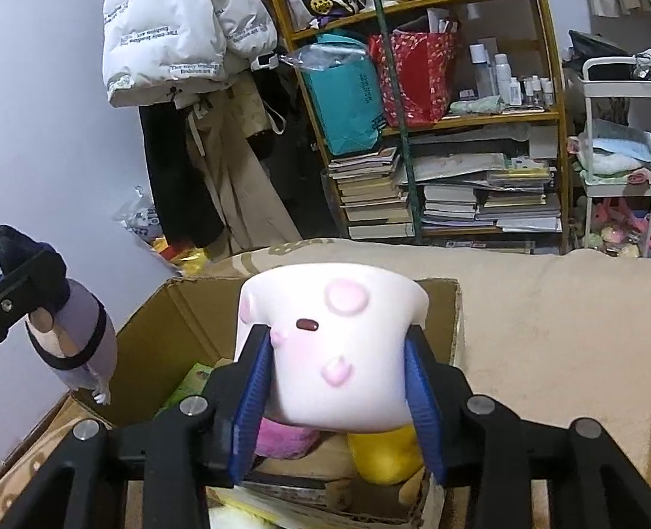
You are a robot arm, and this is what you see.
So how far away from us is the point at [334, 185] in this picture?
1) 65 in
2) 42 in
3) 100 in
4) 28 in
2
So how far away from us is the point at [638, 253] in this picture?
1) 52 in
2) 8 in
3) 28 in
4) 15 in
3
So how far away from us is the point at [470, 244] in this picture?
1) 41 in
2) 12 in
3) 22 in
4) 77 in
1
So how far away from us is the point at [487, 330] in this picture?
1) 20 in
2) 12 in
2
